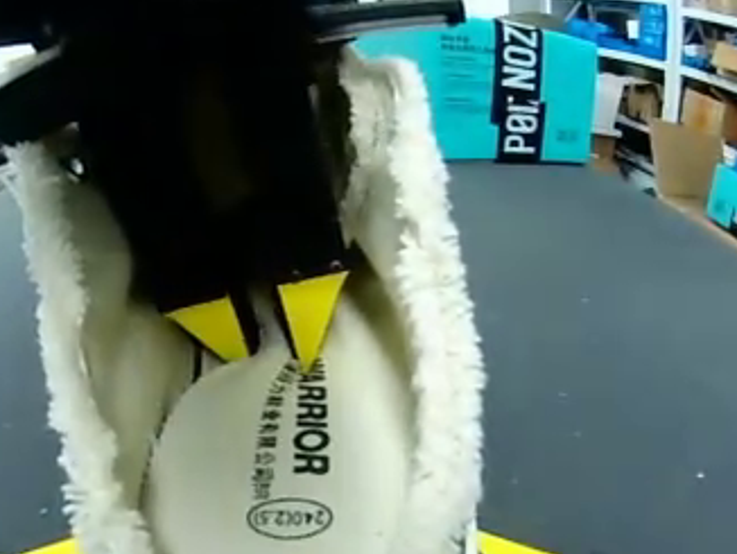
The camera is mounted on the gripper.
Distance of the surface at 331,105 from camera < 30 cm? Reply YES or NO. YES
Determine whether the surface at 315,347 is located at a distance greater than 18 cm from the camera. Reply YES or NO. NO
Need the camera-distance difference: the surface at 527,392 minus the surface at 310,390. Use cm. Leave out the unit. 4.0
